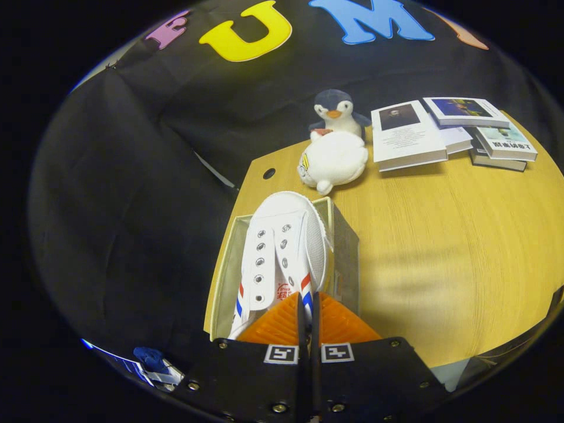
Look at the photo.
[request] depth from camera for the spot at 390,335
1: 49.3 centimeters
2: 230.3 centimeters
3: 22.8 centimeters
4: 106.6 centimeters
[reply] 3
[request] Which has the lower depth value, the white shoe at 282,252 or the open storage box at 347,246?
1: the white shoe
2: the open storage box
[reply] 1
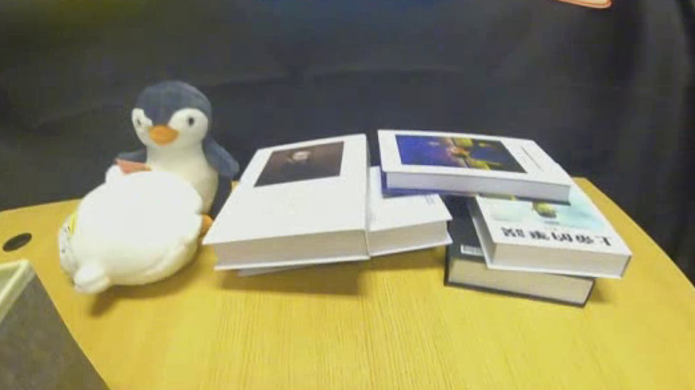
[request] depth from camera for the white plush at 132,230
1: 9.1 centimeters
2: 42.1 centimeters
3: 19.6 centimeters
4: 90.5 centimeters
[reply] 2
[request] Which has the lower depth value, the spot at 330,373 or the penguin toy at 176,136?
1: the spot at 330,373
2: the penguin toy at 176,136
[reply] 1
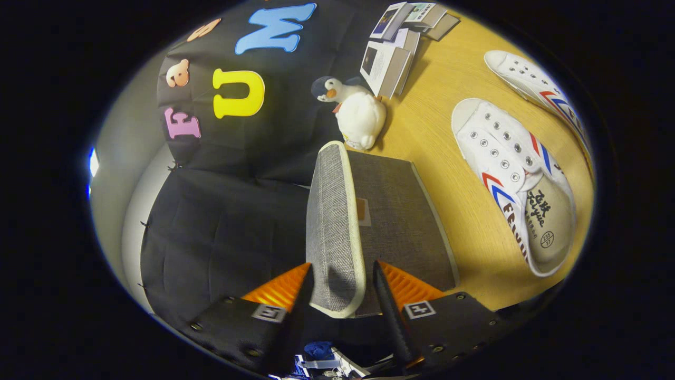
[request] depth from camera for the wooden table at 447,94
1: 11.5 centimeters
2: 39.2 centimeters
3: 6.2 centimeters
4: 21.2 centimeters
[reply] 4
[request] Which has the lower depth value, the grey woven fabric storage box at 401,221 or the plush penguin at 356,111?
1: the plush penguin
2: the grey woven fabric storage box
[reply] 2
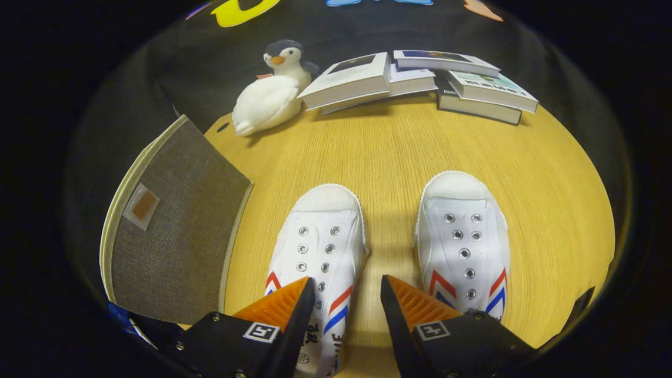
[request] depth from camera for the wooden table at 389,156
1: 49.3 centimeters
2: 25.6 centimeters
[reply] 2
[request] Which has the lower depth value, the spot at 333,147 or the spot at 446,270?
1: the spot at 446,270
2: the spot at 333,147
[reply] 1
